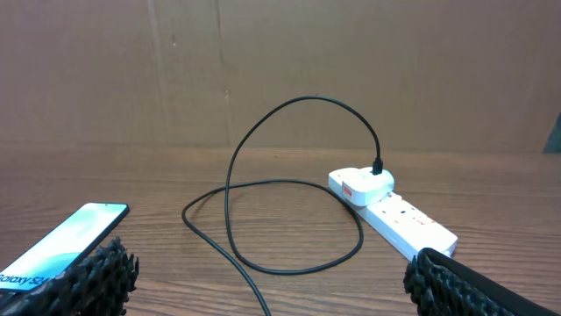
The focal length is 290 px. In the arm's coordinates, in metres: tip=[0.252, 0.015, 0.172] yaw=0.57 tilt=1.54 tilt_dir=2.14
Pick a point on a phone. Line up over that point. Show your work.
Phone: at (73, 240)
Spot straight below the gripper: below the image
Error right in the image ≈ -0.272 m
Error up in the image ≈ 0.211 m
Image right, in the arm's axes = (cos(yaw), sin(yaw)) = (cos(0.57), sin(0.57)) = (0.842, 0.540)
Image up, in the arm's axes = (-sin(yaw), cos(yaw)) = (-0.540, 0.842)
Move = error right × image right + error up × image up = -0.272 × (0.842, 0.540) + 0.211 × (-0.540, 0.842) = (-0.343, 0.031) m
Target = tip + move = (0.252, 0.015) + (-0.343, 0.031) = (-0.091, 0.046) m
Length of the move = √((-0.343)² + 0.031²) = 0.344 m
Lined up already (within 0.02 m)? 0.344 ≥ 0.02, so no
